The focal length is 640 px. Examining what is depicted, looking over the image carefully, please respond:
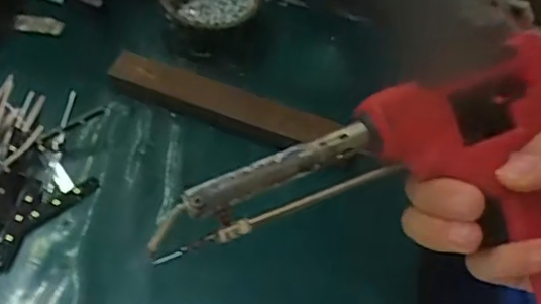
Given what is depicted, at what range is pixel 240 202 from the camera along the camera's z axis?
0.273 m

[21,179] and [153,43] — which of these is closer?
[21,179]

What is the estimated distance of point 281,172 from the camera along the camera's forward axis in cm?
27.5

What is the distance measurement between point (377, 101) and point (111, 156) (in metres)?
0.245

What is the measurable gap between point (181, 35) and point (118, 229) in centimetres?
17.6

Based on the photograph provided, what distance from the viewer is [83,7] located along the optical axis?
551 mm

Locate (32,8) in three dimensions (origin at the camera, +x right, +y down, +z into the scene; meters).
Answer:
(-0.211, -0.128, 0.552)

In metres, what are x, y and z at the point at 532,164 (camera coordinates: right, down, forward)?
(0.104, 0.006, 0.276)

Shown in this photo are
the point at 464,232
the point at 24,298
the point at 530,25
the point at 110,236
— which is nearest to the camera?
the point at 464,232

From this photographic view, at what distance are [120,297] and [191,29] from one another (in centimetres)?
22.6

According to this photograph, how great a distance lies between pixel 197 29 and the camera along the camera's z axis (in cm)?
50.8

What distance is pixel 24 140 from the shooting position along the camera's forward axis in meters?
0.439

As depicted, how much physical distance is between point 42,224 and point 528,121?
0.971 feet

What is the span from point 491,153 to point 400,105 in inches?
1.84

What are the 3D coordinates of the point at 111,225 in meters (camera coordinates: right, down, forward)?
(-0.109, 0.050, 0.424)

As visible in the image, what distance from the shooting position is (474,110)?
28.9 cm

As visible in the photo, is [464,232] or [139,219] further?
[139,219]

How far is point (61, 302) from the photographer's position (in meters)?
0.381

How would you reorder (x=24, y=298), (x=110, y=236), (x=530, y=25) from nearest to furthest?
(x=24, y=298) → (x=110, y=236) → (x=530, y=25)

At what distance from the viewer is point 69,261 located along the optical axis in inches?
15.76

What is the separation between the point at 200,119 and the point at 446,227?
0.820 feet

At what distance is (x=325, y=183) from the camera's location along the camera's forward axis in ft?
0.928
